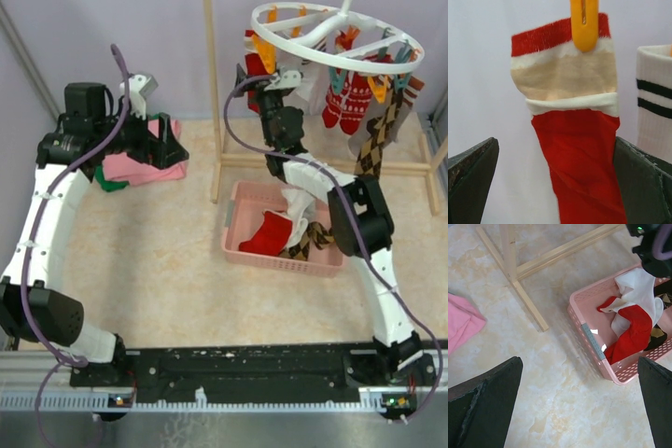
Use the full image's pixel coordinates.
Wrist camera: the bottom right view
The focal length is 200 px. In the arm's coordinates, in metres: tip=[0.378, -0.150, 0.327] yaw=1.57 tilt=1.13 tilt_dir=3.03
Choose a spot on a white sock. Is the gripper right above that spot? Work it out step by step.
White sock: at (637, 294)
Going straight down, the gripper lands at: (546, 378)
Gap right in the image ≈ 0.195 m
Gap up in the image ≈ 0.189 m
Image right, in the arm's axes = (cos(yaw), sin(yaw)) = (cos(1.57), sin(1.57)) = (0.001, 1.000)
Image up, in the arm's axes = (-sin(yaw), cos(yaw)) = (-1.000, 0.001)
Move = gap right * image right + gap up * image up = 0.195 * (0.001, 1.000) + 0.189 * (-1.000, 0.001) = (-0.189, 0.195) m
New position = tip + move = (0.378, -0.150) + (-0.189, 0.195) = (0.189, 0.045) m
Length of the move = sqrt((-0.189)^2 + 0.195^2) = 0.272 m
Lined up (within 0.02 m)? 0.272 >= 0.02, so no
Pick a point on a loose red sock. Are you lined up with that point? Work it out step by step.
Loose red sock: at (632, 336)
Going straight down, the gripper lands at: (546, 378)
Gap right in the image ≈ 0.179 m
Gap up in the image ≈ 0.092 m
Image right, in the arm's axes = (cos(yaw), sin(yaw)) = (cos(1.57), sin(1.57)) = (0.001, 1.000)
Image up, in the arm's axes = (-sin(yaw), cos(yaw)) = (-1.000, 0.001)
Move = gap right * image right + gap up * image up = 0.179 * (0.001, 1.000) + 0.092 * (-1.000, 0.001) = (-0.092, 0.179) m
New position = tip + move = (0.378, -0.150) + (-0.092, 0.179) = (0.286, 0.029) m
Length of the move = sqrt((-0.092)^2 + 0.179^2) = 0.201 m
Lined up (within 0.02 m)? 0.201 >= 0.02, so no
